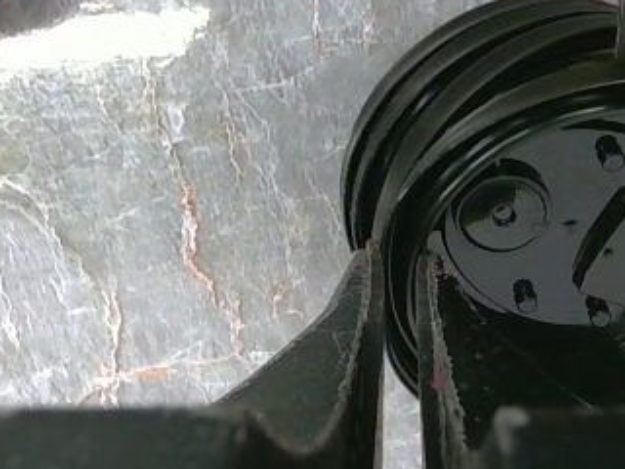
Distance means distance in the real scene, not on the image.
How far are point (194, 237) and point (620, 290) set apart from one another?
0.395 ft

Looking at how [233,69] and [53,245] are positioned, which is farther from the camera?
[53,245]

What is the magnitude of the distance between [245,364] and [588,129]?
0.469ft

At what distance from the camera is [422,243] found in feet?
0.452

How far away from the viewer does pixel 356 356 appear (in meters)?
0.096

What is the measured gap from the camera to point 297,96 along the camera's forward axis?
20.8cm

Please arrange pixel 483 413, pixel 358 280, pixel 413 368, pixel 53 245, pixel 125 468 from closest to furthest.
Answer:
pixel 125 468, pixel 483 413, pixel 358 280, pixel 413 368, pixel 53 245

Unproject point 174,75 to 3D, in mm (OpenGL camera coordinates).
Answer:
(-36, 42, -205)

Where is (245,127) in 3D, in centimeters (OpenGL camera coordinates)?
(-1.8, 2.9, -21.2)

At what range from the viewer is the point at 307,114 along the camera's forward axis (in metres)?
0.210

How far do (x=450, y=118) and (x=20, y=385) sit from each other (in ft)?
0.558

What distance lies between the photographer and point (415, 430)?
261 mm

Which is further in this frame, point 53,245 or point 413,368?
point 53,245

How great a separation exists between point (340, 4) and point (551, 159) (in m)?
0.082

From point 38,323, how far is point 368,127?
12.8 cm

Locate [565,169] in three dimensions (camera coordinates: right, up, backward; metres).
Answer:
(0.049, 0.012, -0.142)

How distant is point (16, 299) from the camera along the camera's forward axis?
232 mm

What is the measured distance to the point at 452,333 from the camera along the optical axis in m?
0.103

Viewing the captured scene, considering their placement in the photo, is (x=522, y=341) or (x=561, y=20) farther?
(x=522, y=341)

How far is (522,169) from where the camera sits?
142mm

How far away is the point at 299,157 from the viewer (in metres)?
0.216

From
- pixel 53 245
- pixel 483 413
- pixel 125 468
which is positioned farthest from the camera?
pixel 53 245

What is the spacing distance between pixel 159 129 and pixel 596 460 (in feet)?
0.623
